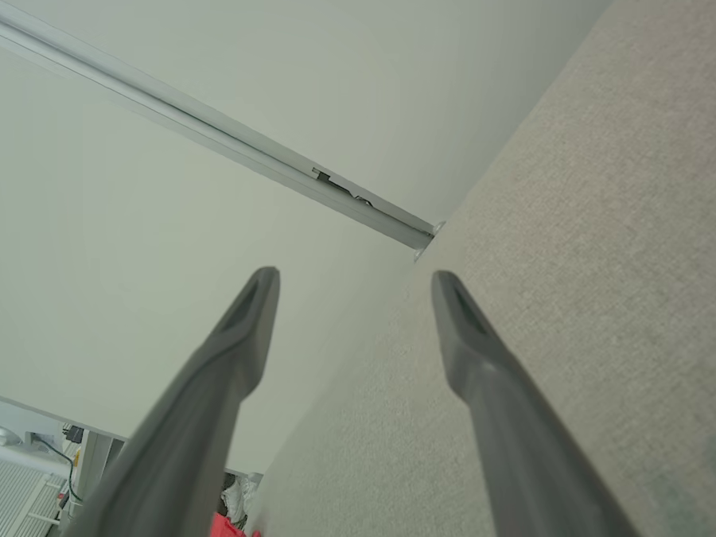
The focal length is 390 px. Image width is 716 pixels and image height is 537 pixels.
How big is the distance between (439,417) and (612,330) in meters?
0.135

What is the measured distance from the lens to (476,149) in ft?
2.207

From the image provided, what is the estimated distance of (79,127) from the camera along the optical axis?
65.3 centimetres

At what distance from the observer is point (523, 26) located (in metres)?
0.562

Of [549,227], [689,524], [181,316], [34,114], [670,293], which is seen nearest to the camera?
[689,524]

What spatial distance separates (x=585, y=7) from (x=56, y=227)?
1016mm

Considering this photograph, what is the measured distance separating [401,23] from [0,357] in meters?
1.241

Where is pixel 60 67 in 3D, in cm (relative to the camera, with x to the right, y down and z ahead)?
(-48.0, -32.4, 59.8)

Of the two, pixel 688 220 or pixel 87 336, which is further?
pixel 87 336

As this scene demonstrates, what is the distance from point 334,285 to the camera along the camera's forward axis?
33.22 inches

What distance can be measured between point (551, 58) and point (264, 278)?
67.3 centimetres

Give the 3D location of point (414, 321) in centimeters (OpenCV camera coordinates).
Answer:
(5.4, 5.2, 38.4)

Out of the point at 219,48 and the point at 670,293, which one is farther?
the point at 219,48

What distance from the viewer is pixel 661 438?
152 millimetres

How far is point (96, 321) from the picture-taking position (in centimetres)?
90.9

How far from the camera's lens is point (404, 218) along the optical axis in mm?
755

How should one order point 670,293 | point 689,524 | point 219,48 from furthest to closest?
1. point 219,48
2. point 670,293
3. point 689,524

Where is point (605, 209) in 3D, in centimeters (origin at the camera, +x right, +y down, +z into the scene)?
(14.5, -3.5, 22.5)

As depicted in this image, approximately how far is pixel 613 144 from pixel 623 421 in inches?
6.74

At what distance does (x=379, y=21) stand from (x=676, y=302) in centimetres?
56.1

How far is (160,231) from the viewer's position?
768 mm

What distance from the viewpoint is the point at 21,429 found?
1.523m

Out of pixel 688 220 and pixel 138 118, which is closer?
pixel 688 220
